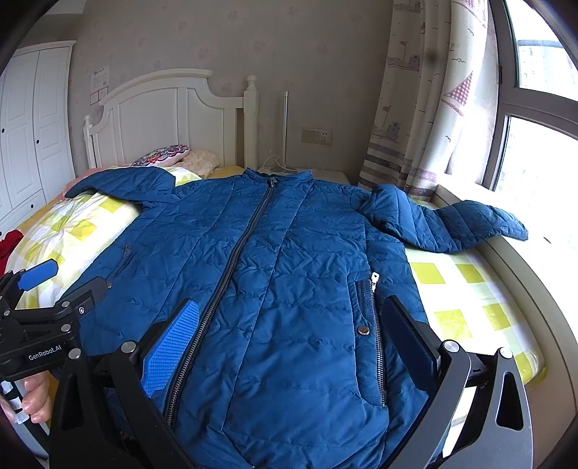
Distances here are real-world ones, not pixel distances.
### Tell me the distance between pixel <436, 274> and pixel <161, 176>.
64.4 centimeters

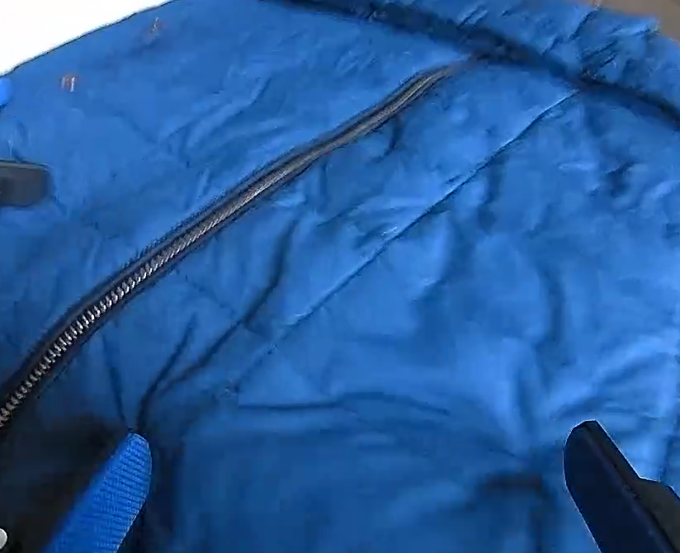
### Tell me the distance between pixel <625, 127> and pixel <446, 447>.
24.7 centimeters

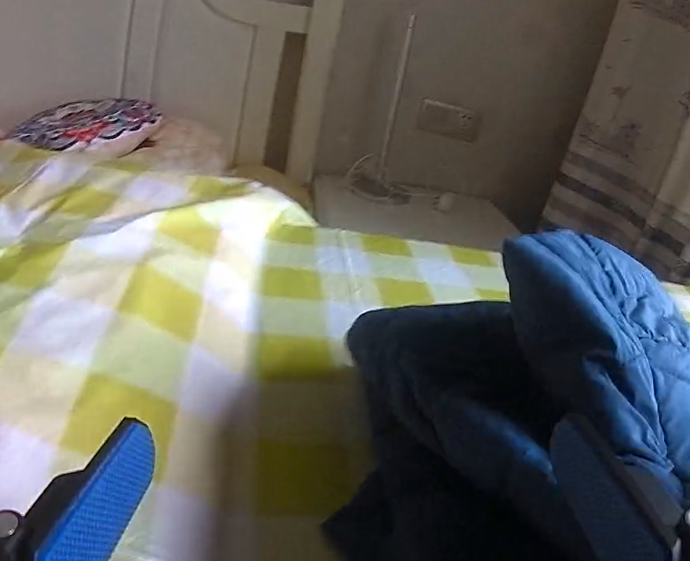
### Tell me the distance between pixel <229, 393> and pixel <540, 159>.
127.1 centimeters

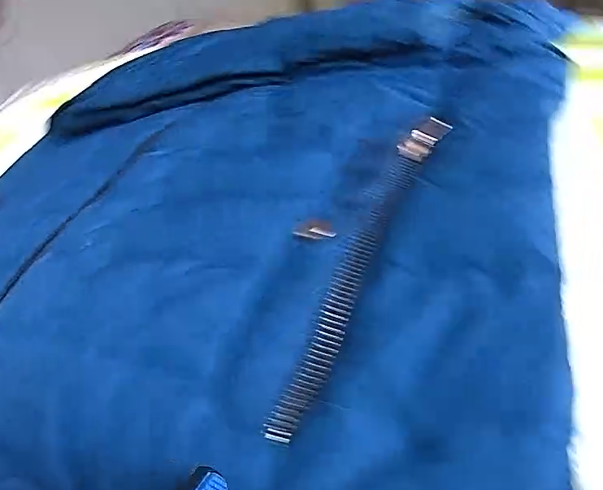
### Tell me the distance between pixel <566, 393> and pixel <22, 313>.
23.6 centimeters

